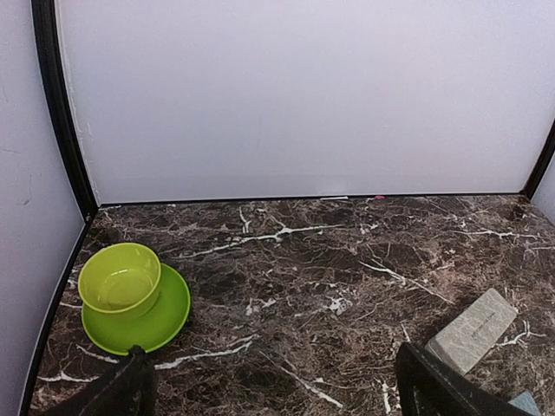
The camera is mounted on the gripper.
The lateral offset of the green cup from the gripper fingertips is 8 in to the left.
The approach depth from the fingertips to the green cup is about 9 in.
